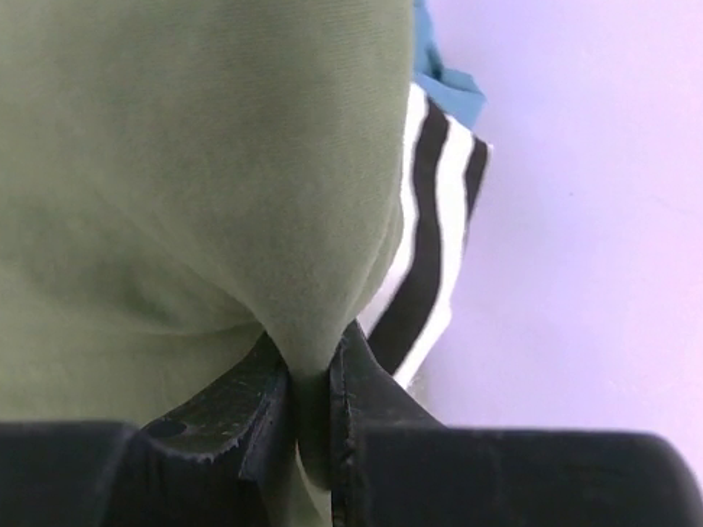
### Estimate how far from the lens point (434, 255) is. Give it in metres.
0.236 m.

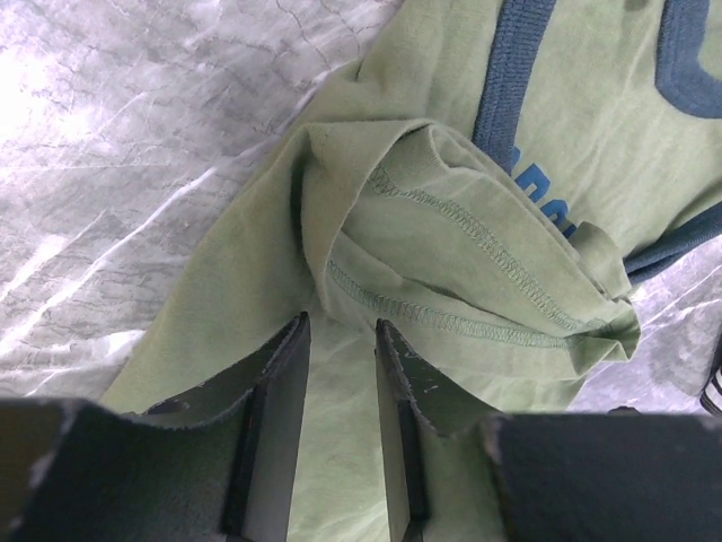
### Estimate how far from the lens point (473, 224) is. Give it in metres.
0.164 m.

